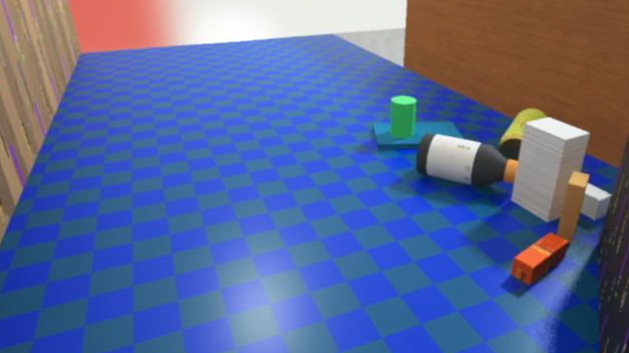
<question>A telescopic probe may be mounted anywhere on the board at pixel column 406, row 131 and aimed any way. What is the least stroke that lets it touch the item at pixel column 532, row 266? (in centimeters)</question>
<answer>26.5 centimetres</answer>
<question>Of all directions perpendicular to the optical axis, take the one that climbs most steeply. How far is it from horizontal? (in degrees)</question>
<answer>62 degrees</answer>
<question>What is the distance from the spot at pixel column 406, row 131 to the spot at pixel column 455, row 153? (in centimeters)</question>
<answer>15.0 centimetres</answer>
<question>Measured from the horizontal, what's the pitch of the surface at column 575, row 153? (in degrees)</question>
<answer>90 degrees</answer>
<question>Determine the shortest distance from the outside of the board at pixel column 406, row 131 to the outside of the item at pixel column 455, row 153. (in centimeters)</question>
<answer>5.5 centimetres</answer>
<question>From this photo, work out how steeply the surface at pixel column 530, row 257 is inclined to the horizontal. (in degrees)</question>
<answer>0 degrees</answer>
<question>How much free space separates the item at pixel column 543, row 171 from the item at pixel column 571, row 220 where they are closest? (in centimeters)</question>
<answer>1.1 centimetres</answer>
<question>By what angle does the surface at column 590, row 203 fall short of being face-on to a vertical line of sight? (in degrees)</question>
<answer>90 degrees</answer>
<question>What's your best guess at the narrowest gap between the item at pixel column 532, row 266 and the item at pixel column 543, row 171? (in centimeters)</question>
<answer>5.3 centimetres</answer>
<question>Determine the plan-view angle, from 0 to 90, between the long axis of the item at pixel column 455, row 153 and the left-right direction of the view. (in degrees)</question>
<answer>33 degrees</answer>
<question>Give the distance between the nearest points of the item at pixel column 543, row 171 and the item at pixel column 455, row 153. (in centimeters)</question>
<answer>0.6 centimetres</answer>
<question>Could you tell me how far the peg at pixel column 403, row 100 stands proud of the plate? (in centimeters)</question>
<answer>5.8 centimetres</answer>
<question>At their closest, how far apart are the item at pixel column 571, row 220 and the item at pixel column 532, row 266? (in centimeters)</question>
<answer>2.2 centimetres</answer>
